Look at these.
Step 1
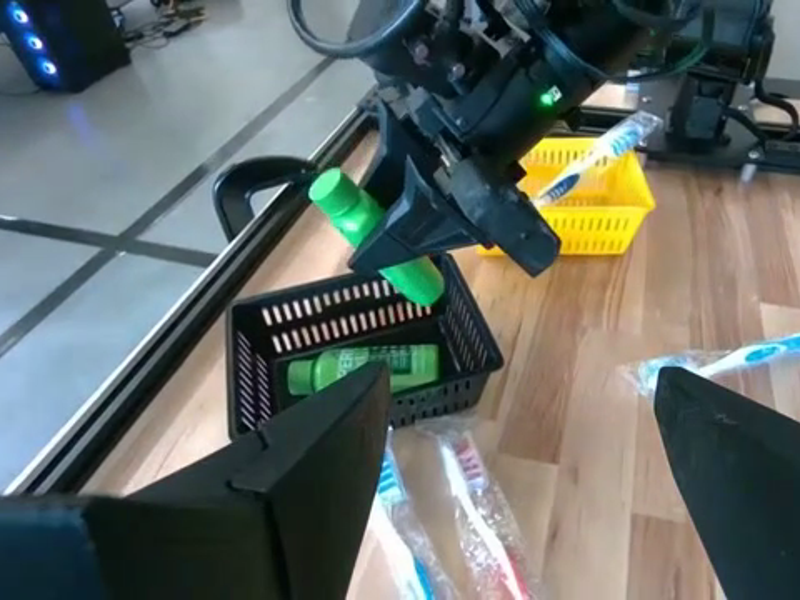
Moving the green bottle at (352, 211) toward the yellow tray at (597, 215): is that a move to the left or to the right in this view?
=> right
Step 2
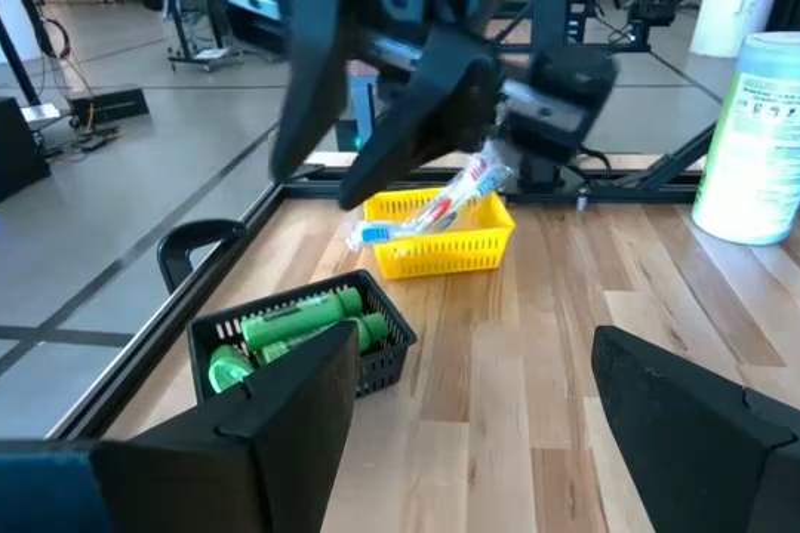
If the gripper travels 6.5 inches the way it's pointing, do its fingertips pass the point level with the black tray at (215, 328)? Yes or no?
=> No.
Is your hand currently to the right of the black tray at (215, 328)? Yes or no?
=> Yes.
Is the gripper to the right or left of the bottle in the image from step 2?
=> right
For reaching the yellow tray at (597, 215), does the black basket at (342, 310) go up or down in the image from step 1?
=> up
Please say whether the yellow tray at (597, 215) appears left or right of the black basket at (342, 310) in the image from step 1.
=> right
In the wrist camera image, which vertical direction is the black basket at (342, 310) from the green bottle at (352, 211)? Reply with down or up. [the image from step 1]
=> down
